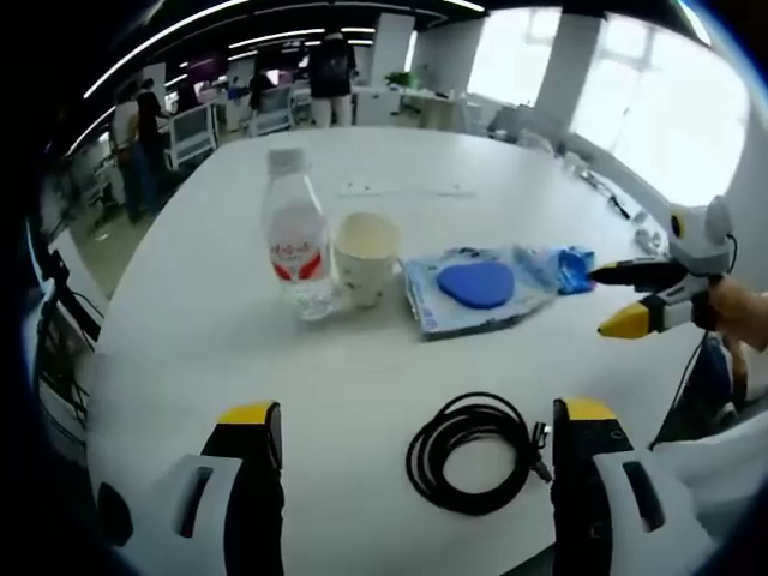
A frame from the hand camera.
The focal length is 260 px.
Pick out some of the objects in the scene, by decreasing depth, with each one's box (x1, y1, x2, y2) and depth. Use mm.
- office chair: [250, 85, 294, 137]; 1789 mm
- blue wet wipes pack: [401, 245, 559, 340]; 297 mm
- paper cup: [334, 212, 400, 307]; 246 mm
- coiled black cable: [406, 392, 552, 516]; 186 mm
- clear plastic bottle: [263, 149, 334, 320]; 171 mm

